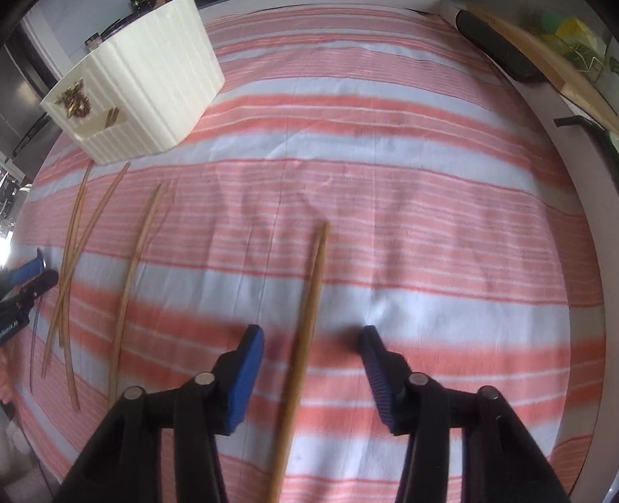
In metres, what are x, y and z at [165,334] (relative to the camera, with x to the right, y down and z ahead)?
(-0.089, 0.050, 0.131)

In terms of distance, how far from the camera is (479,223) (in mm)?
134

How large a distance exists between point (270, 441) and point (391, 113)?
0.783 feet

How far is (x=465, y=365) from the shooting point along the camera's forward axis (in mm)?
106

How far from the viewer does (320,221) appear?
0.145m

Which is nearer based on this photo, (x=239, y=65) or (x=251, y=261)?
(x=251, y=261)

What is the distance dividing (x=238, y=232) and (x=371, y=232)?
7.9 centimetres

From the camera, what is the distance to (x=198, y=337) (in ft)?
0.423

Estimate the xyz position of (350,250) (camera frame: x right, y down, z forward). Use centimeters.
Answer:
(2.2, -0.1, 13.6)

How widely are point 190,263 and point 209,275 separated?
17mm

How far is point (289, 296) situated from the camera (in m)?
0.131

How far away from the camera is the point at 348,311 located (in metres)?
0.124

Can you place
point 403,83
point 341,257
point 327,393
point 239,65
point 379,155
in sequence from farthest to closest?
point 239,65 → point 403,83 → point 379,155 → point 341,257 → point 327,393

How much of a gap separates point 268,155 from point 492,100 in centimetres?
24.7

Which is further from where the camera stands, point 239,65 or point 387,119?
point 239,65

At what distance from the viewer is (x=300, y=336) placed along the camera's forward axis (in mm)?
122

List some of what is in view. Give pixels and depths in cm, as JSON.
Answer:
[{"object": "holder", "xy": [151, 88], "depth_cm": 13.5}, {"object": "single chopstick", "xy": [310, 291], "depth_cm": 13.0}]

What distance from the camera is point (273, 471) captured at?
95 mm
